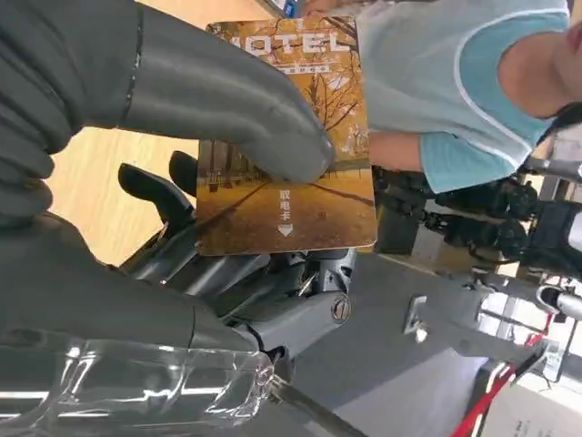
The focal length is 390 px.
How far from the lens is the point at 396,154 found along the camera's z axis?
0.747 meters

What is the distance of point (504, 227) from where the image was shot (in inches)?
63.08

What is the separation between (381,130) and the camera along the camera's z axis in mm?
777

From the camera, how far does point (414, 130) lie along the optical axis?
0.733 m

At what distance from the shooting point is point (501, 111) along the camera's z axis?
0.626 metres

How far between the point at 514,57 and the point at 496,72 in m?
0.034

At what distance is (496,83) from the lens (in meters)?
0.617

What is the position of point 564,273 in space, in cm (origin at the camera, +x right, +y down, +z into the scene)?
(113.7, 22.9, 154.5)

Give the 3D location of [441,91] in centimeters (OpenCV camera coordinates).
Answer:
(26.2, -22.1, 66.5)

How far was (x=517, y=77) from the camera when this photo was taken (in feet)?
1.924

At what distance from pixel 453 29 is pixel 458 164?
0.228m

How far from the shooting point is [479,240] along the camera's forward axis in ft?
5.567

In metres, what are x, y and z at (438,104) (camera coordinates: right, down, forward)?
(0.261, -0.202, 0.677)

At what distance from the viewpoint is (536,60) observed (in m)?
0.558

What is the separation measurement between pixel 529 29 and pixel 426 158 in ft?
0.841

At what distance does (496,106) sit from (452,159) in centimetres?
11.6
